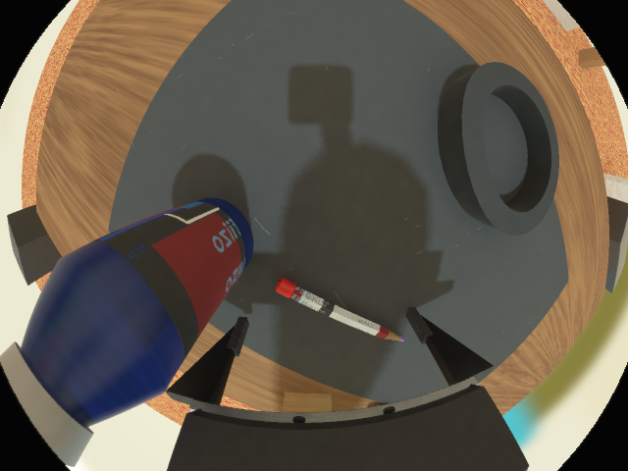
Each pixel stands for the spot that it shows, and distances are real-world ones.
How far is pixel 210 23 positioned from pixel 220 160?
0.101m

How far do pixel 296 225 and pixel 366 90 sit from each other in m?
0.082

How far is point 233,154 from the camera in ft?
0.336

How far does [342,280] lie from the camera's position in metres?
0.123

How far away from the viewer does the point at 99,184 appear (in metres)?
0.109

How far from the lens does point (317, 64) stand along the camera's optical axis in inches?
3.37

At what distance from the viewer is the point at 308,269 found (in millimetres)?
122

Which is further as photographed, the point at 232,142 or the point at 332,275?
the point at 332,275

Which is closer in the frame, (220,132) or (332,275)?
(220,132)

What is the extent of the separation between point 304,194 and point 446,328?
0.495 ft

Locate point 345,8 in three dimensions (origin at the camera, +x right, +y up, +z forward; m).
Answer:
(0.019, 0.134, 0.071)

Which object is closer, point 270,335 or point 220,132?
point 220,132

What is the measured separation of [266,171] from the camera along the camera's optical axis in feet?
0.344

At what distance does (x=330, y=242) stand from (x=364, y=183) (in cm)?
3.7

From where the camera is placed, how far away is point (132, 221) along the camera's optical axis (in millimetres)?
116

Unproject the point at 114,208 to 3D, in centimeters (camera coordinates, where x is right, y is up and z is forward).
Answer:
(-16.0, 2.2, 11.4)

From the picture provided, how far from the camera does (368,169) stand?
0.338ft
